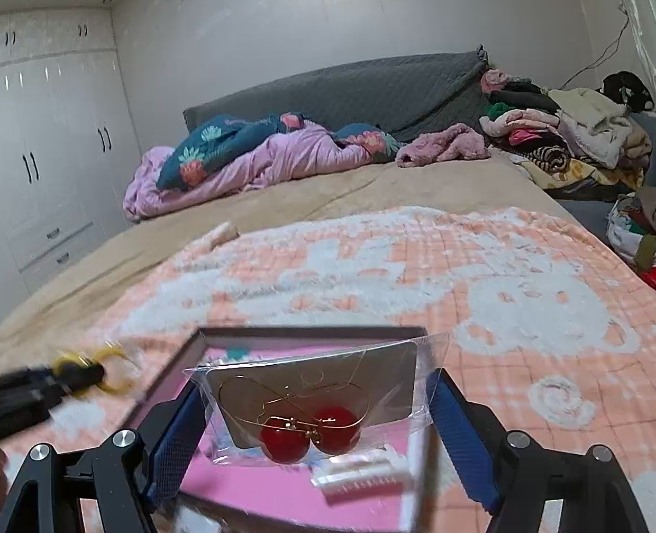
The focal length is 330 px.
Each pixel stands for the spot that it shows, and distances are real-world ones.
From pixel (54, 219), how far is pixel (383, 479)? 261.2 cm.
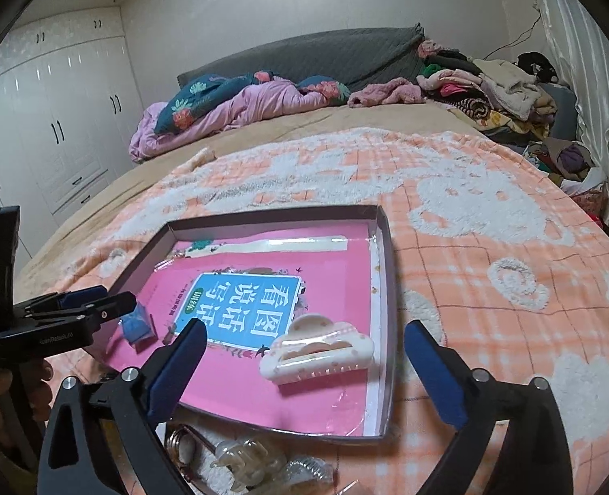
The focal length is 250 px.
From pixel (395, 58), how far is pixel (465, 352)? 200.7 cm.
